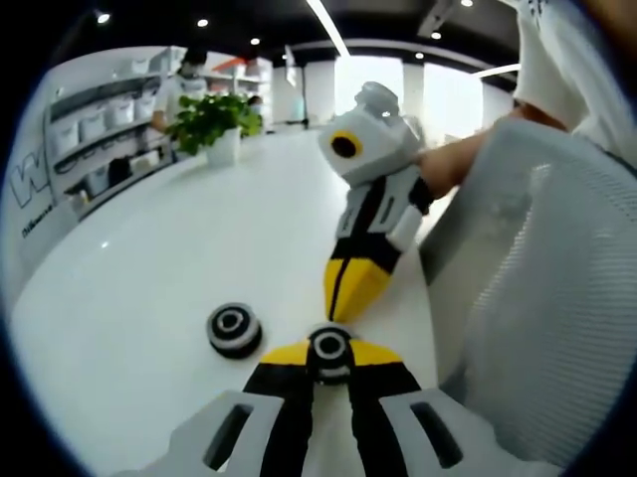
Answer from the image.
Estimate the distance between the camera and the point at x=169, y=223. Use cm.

The depth is 31.6 centimeters.

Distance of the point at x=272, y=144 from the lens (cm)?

101.6 centimeters or so.

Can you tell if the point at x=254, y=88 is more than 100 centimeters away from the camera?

Yes

